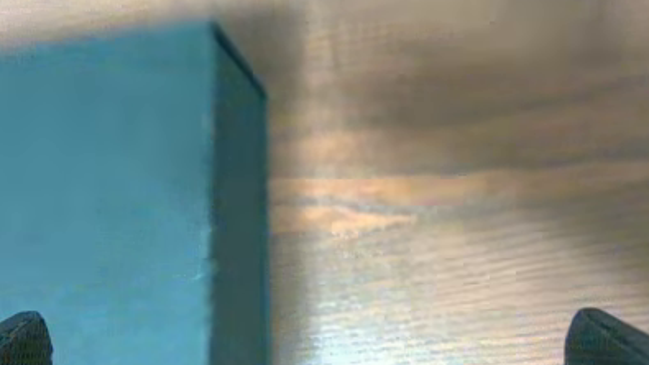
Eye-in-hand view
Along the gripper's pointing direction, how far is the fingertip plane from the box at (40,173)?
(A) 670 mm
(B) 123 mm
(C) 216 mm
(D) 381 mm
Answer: B
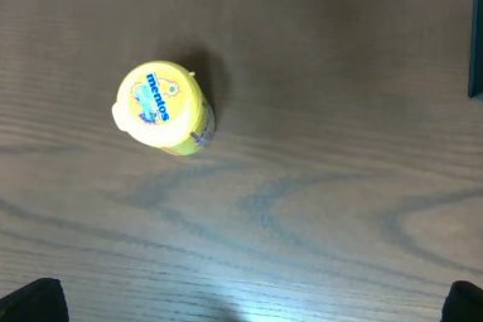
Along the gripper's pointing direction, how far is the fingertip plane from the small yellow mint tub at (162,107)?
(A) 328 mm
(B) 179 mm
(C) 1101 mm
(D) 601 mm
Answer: B
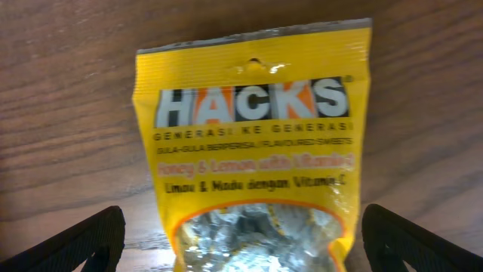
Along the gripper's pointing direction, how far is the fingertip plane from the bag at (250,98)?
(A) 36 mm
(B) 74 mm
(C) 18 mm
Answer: A
